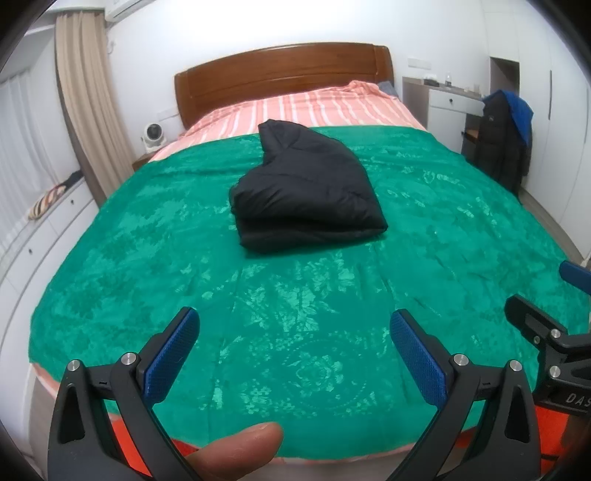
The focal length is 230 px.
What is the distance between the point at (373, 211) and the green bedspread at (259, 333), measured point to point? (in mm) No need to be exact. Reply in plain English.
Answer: That's roughly 288 mm.
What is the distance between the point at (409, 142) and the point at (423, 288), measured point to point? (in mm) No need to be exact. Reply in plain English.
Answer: That's roughly 868 mm.
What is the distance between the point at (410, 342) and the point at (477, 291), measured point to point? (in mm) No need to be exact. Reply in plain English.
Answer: That's roughly 317 mm.
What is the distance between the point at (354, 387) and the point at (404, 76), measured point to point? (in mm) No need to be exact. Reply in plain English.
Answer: That's roughly 2367 mm.
